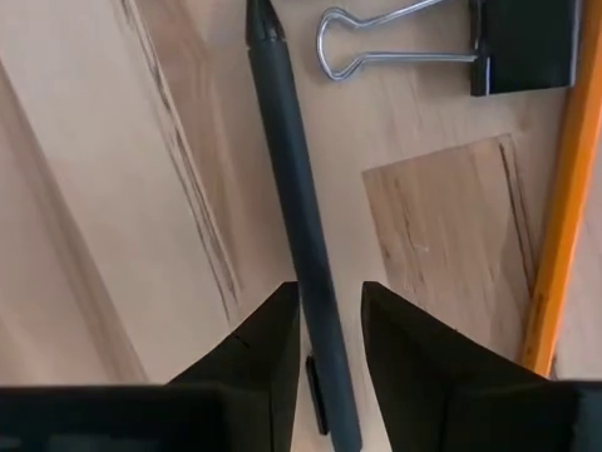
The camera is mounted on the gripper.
[request] Which side should I shove the binder clip from, left or right, so it slides out of the frame across the more distant side edge?
[reply] right
[request] Which way should the binder clip be pushed to move it toward the middle of the photo, left or right?
[reply] left
